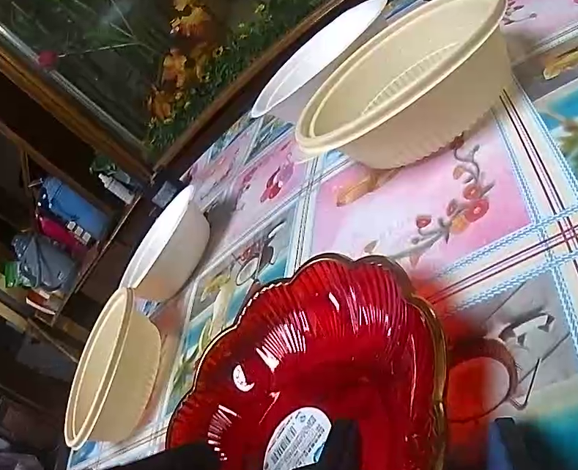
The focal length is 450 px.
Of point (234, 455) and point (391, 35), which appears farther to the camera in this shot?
point (391, 35)

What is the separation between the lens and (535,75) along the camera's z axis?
0.683 feet

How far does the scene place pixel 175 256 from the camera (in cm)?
38.8

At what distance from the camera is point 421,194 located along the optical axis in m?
0.215

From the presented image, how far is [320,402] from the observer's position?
175 millimetres

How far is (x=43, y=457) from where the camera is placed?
351.2 centimetres

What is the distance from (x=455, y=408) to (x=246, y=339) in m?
0.106

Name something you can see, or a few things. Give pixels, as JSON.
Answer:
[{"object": "red glass plate", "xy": [326, 381]}]

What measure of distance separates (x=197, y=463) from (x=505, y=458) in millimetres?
133

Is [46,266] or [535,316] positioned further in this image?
[46,266]

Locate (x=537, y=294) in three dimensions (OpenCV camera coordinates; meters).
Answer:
(0.080, 0.018, 0.129)

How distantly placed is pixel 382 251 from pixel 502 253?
6.7 centimetres

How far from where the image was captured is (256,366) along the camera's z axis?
0.661 feet

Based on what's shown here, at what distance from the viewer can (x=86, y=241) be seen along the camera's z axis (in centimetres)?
199.5

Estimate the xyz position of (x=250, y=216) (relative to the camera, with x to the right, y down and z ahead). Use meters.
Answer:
(-0.033, -0.016, 0.386)

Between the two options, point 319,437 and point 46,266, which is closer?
point 319,437

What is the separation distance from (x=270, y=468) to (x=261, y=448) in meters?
0.013

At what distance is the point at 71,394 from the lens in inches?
15.28
